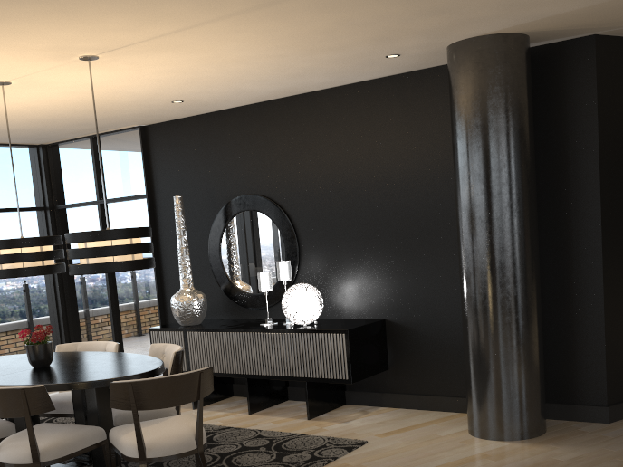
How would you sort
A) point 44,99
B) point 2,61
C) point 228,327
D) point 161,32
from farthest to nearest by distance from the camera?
1. point 228,327
2. point 44,99
3. point 2,61
4. point 161,32

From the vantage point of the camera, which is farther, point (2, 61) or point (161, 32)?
point (2, 61)

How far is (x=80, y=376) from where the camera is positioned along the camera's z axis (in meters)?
4.98

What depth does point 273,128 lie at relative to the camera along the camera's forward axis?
7293mm

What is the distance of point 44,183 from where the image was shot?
8.95 m

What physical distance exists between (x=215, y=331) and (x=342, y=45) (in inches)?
113

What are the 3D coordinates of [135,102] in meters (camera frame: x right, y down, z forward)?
(-1.47, -1.08, 6.83)

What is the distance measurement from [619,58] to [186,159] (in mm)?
3984

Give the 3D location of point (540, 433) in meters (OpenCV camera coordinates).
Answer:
(1.61, 1.40, 5.53)

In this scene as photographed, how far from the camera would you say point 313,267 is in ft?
23.4

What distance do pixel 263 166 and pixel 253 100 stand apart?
575mm

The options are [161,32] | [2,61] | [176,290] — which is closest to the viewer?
[161,32]

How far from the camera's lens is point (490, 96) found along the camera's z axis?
17.9 ft

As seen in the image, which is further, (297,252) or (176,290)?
(176,290)

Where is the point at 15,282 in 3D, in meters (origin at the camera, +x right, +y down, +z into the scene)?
(-3.22, 0.53, 8.64)

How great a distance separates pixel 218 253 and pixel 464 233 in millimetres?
2886

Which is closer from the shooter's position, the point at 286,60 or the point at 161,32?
the point at 161,32

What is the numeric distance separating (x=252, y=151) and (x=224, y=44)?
2422 mm

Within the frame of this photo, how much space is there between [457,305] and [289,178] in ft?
6.32

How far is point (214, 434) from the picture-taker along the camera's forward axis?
6.20 metres

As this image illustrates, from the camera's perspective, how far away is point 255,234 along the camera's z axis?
7459 millimetres

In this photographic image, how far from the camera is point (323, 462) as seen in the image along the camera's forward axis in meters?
5.24

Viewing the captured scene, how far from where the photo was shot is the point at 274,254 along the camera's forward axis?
24.1 feet
